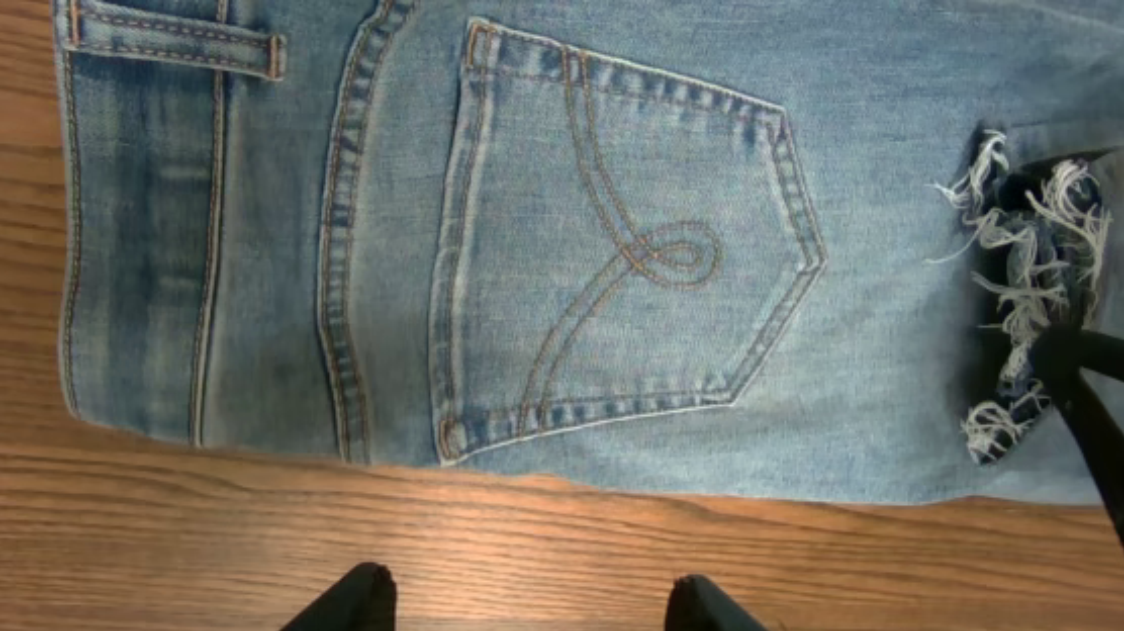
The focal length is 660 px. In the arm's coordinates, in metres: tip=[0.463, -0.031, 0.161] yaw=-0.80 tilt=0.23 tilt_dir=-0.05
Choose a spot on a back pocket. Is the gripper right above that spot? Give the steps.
Back pocket: at (625, 241)
Spot straight below the gripper: (464, 337)
Gap right in the picture ≈ 0.058 m
Gap up in the picture ≈ 0.033 m
Picture right, in the arm's axes = (cos(yaw), sin(yaw)) = (cos(-0.80), sin(-0.80)) = (0.697, -0.717)
Picture up, in the arm's axes = (-sin(yaw), cos(yaw)) = (0.717, 0.697)
Move = gap right × picture right + gap up × picture up = 0.058 × (0.697, -0.717) + 0.033 × (0.717, 0.697) = (0.064, -0.019) m
Goal = tip + move = (0.463, -0.031) + (0.064, -0.019) = (0.527, -0.050) m
Length of the move = √(0.064² + (-0.019)²) = 0.067 m
Lined up (within 0.02 m)? 0.067 ≥ 0.02, so no
